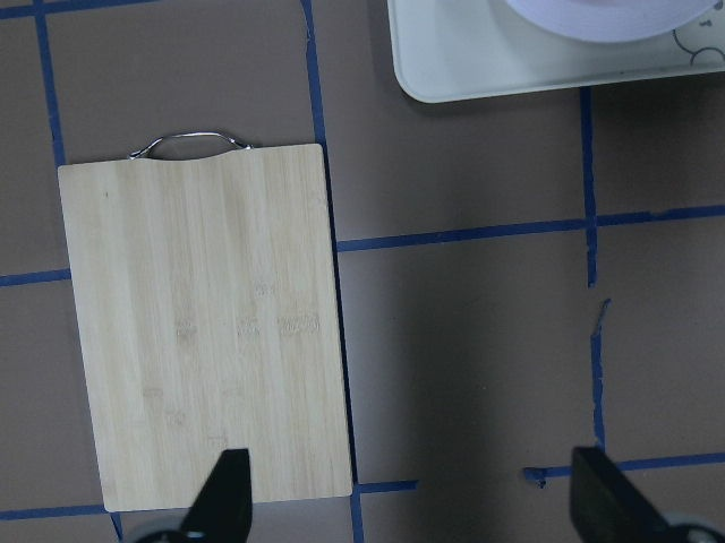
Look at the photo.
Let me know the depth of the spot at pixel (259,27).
46.9 cm.
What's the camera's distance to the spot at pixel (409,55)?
46.6 cm.
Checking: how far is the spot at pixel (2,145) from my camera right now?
48.3 cm.
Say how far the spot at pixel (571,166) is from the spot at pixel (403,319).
20.6 cm.
